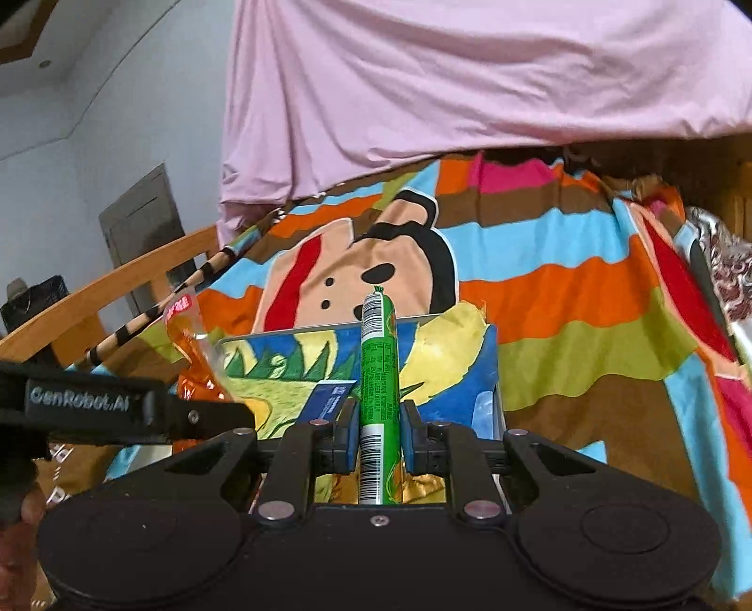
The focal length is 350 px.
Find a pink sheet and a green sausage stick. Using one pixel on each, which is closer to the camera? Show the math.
Pink sheet: pixel (470, 94), depth ≈ 49.5 cm
Green sausage stick: pixel (378, 400), depth ≈ 14.3 cm
Comparison: 14.3 < 49.5
Closer: green sausage stick
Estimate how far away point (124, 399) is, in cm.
9.1
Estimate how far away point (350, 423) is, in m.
0.112
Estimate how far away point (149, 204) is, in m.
1.393
